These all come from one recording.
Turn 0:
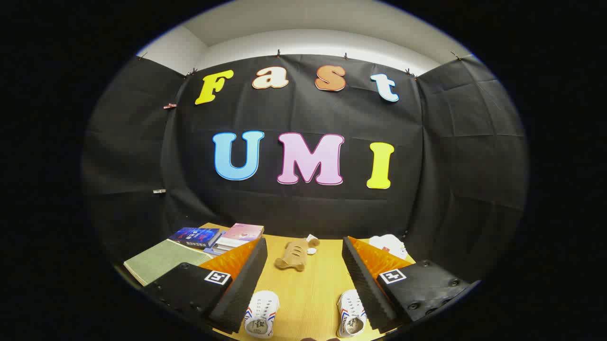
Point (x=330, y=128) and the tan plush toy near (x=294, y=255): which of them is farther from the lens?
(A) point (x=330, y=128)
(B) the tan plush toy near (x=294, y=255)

(A)

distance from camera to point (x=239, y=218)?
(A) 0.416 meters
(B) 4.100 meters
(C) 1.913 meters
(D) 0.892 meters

(D)

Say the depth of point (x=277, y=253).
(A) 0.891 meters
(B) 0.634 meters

(B)

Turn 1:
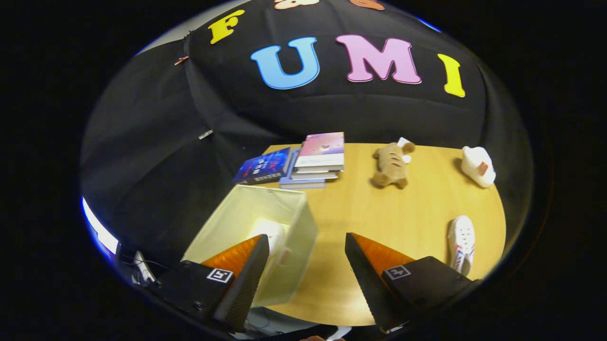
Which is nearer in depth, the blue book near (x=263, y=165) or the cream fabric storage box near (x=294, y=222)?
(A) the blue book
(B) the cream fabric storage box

(B)

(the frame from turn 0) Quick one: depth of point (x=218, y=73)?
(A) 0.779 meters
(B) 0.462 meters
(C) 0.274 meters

(A)

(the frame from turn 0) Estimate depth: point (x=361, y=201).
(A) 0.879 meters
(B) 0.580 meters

(A)

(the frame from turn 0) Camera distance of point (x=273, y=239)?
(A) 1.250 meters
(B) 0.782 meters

(B)

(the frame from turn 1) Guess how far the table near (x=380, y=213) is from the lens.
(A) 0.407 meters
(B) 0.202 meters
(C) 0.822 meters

(A)

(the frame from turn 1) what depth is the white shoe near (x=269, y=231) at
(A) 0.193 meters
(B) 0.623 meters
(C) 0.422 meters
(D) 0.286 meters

(C)

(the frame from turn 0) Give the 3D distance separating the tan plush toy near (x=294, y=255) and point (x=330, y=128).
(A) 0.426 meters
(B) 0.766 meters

(B)

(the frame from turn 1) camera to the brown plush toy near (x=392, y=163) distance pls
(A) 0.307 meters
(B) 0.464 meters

(B)

